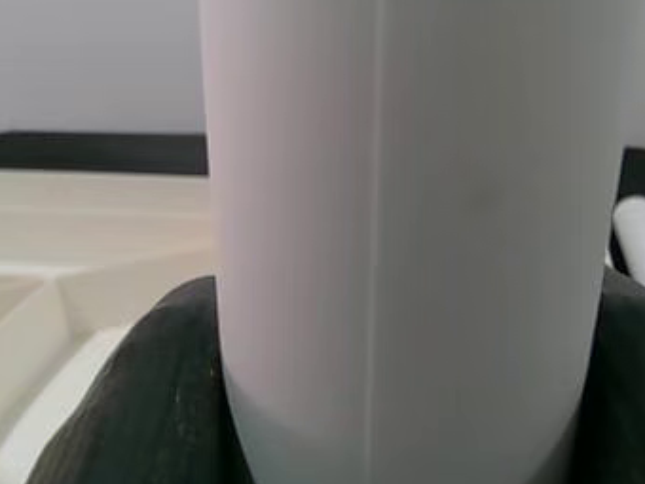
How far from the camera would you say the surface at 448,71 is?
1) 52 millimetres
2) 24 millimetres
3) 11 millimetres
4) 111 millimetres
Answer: 1
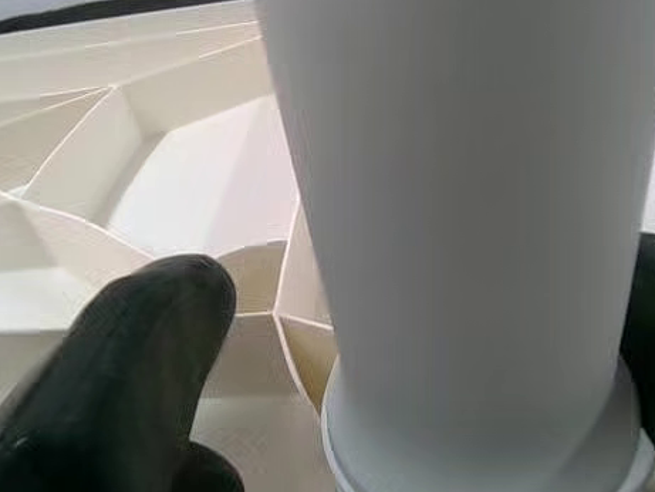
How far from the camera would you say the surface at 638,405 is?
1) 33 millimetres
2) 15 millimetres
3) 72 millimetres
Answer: 3
